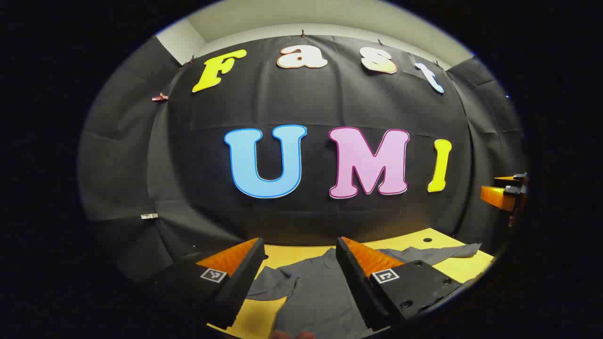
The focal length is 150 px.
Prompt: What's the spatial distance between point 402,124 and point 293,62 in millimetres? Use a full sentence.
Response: The Euclidean distance from point 402,124 to point 293,62 measures 574 mm.

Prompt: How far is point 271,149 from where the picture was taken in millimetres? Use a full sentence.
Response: Looking through the camera, point 271,149 is about 561 mm away.

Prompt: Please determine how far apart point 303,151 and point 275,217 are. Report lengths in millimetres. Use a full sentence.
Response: Point 303,151 and point 275,217 are 328 mm apart.

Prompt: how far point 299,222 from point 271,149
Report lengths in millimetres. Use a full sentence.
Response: Measured point to point, point 299,222 and point 271,149 are 366 mm apart.

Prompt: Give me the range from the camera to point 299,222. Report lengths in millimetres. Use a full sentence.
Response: The z-distance from the camera to point 299,222 is 613 mm.

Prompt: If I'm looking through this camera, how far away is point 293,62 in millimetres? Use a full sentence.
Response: The distance between the lens and point 293,62 is 509 mm.

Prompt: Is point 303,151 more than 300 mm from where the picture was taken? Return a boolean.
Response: true

